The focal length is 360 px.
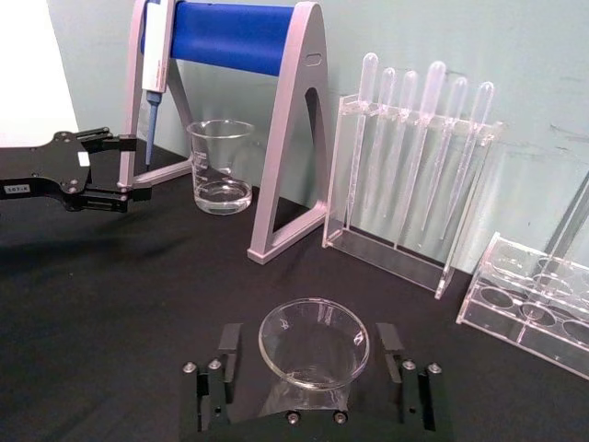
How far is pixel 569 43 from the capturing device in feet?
1.010

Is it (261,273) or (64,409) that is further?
(261,273)

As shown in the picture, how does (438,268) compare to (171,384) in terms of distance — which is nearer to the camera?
(171,384)

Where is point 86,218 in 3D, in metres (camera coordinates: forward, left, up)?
(0.495, 0.284, 0.004)

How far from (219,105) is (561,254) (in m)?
0.526

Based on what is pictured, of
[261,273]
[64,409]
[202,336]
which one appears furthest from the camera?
[261,273]

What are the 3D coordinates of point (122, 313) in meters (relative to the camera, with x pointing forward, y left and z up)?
(0.350, 0.165, -0.090)

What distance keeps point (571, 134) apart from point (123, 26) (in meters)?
0.752

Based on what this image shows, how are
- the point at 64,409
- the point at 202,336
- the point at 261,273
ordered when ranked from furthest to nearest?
the point at 261,273
the point at 202,336
the point at 64,409

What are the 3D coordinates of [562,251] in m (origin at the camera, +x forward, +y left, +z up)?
(0.369, -0.278, -0.031)

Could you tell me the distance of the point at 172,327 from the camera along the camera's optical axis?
1.116ft

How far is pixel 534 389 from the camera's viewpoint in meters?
0.303

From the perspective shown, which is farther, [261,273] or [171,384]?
[261,273]

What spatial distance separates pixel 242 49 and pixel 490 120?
0.904ft

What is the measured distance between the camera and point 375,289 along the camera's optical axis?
0.401 meters

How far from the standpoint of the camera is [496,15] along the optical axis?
33.1cm

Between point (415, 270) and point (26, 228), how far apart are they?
0.496 meters

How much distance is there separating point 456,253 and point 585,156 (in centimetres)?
15.6

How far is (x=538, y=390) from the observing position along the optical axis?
0.301m

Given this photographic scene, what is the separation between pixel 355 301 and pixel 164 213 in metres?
0.302

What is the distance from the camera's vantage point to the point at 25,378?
0.284 m

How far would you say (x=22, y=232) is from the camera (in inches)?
18.12

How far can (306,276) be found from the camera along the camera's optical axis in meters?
0.417
